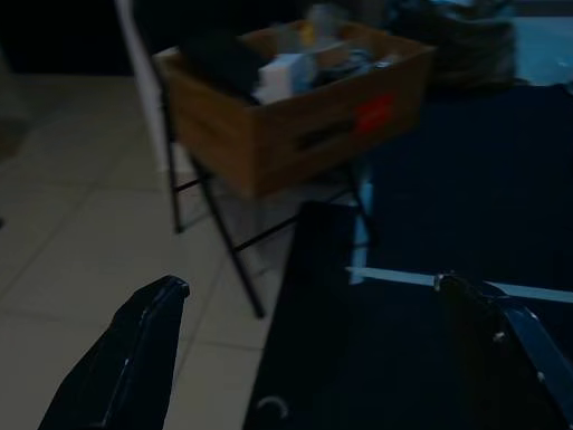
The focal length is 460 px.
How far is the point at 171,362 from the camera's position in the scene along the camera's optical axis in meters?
0.096

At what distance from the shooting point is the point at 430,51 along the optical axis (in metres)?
0.878

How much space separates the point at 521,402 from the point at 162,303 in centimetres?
6.6

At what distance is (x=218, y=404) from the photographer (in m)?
0.899

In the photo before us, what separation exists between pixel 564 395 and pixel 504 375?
0.013 metres

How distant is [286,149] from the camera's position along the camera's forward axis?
0.767 metres

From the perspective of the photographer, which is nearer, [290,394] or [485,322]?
[485,322]

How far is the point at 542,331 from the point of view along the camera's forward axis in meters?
0.076

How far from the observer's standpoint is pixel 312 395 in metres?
0.895

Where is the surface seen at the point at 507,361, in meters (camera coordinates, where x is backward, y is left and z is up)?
(-0.078, -0.038, -0.025)

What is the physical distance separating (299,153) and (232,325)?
0.459m

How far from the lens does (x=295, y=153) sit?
78.5cm

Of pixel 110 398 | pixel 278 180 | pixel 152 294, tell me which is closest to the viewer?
pixel 110 398

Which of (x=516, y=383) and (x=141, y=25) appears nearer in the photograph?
(x=516, y=383)

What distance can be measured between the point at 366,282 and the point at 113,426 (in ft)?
3.539

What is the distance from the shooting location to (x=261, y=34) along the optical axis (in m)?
0.971

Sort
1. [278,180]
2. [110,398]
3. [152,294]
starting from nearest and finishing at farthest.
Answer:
[110,398] → [152,294] → [278,180]

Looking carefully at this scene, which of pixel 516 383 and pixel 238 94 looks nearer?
pixel 516 383

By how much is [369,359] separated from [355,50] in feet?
2.057

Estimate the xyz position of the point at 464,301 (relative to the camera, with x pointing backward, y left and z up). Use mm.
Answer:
(-92, -36, -17)

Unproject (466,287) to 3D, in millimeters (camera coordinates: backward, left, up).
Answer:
(-94, -37, -15)

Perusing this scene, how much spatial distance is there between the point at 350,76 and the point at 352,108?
0.059 m

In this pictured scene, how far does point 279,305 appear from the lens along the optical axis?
3.503 feet
